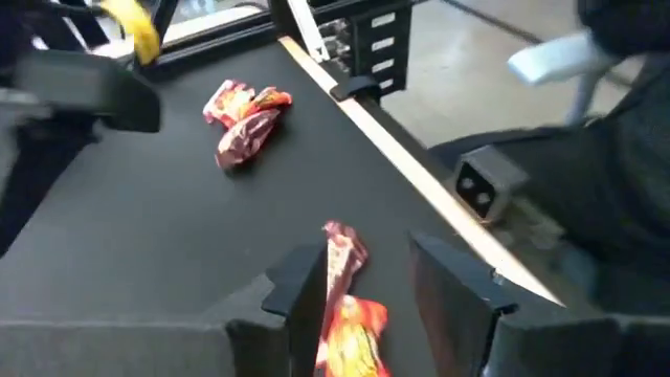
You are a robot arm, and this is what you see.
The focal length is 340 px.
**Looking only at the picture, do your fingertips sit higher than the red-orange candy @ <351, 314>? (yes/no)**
yes

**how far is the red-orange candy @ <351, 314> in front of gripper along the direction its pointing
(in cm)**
about 8.7 cm

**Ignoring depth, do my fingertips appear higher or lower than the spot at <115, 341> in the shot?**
higher

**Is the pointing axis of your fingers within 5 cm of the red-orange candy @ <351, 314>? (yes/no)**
no

